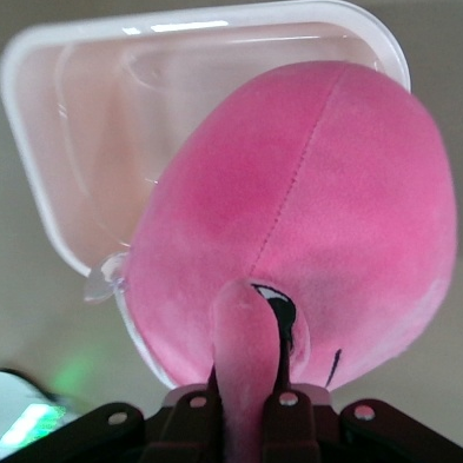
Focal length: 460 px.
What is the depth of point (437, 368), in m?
0.547
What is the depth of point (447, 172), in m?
0.197
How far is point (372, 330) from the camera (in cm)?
16.7
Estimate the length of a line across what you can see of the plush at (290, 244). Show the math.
Physical size: about 15.5 cm
Edge pixels: (151, 364), (434, 122)
Apparent size = sqrt((434 - 151)^2 + (364 - 122)^2) = 372 px
